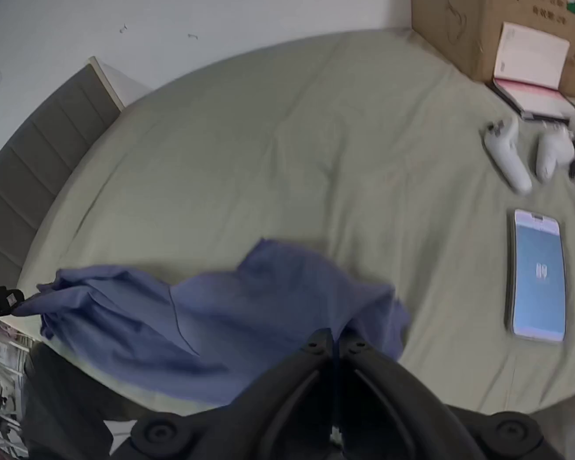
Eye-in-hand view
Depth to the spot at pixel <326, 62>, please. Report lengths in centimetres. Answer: 58 cm
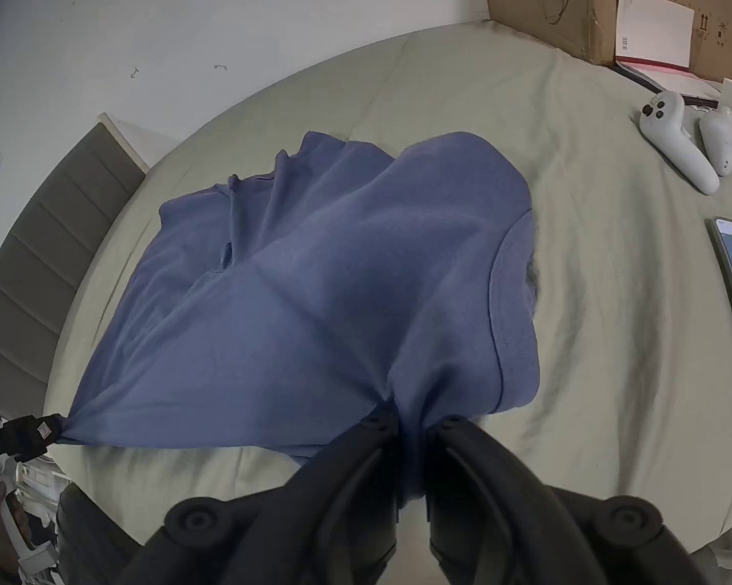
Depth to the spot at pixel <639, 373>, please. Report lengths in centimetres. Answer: 10 cm
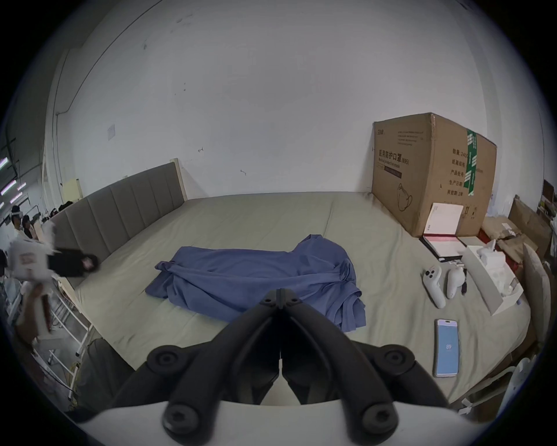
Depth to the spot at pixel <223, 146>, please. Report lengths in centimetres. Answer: 108 cm
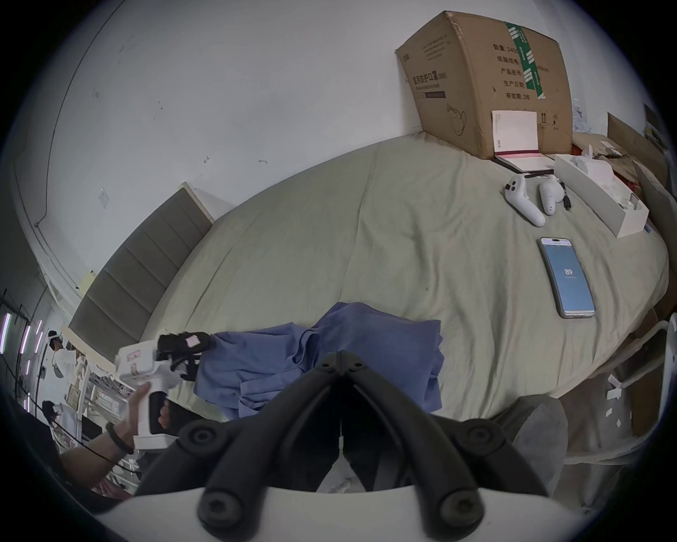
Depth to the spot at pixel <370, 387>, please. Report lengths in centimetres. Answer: 7 cm
